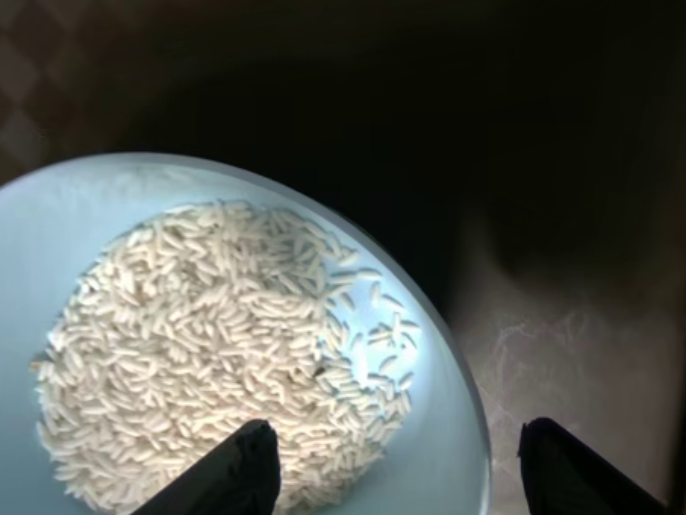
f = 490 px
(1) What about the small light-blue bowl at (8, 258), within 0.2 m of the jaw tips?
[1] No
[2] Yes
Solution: 2
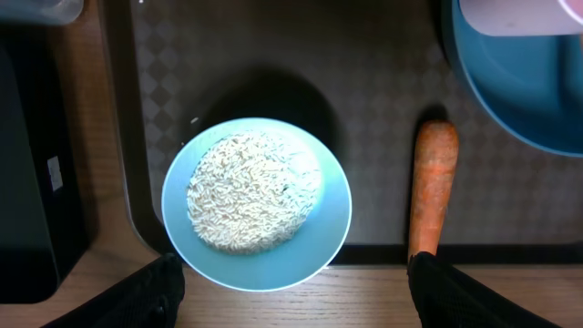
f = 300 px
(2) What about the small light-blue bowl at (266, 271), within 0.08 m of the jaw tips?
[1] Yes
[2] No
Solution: 2
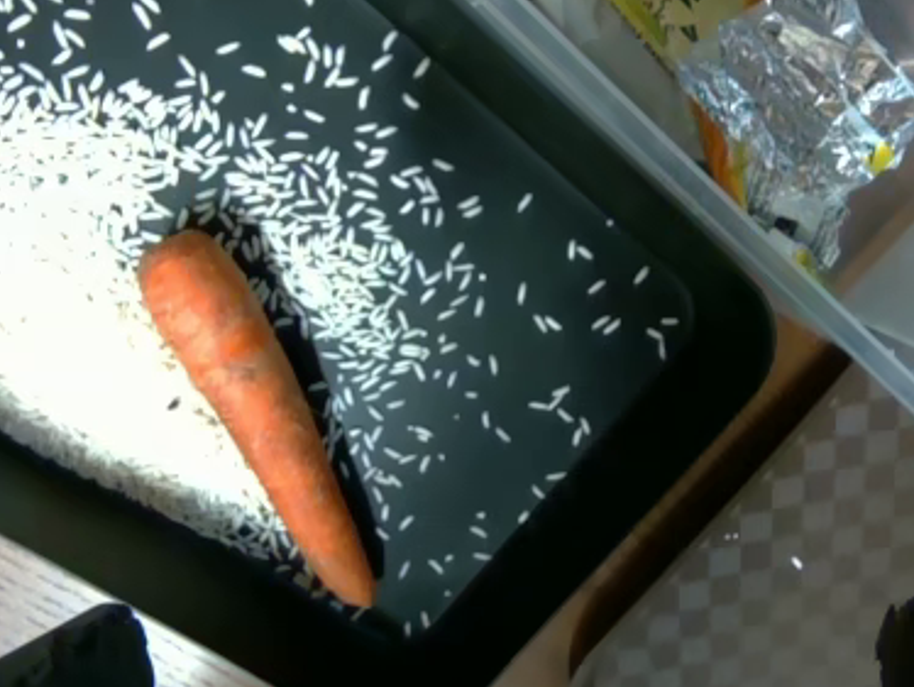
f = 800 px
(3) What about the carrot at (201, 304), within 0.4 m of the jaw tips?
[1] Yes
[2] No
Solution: 1
